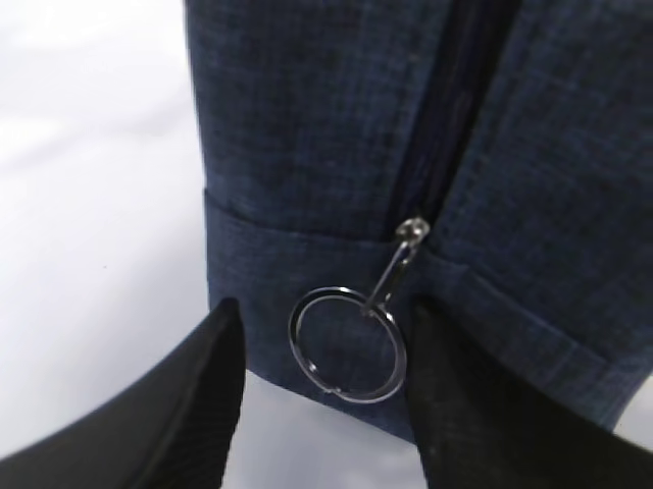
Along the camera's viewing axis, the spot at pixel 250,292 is 133 mm out.
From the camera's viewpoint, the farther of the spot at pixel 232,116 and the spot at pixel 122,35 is the spot at pixel 122,35.
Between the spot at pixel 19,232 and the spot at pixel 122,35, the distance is 222 mm.
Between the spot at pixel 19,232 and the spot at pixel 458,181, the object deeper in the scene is the spot at pixel 19,232.
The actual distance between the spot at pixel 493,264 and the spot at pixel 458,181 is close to 20 mm.
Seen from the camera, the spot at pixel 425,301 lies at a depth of 112 mm.
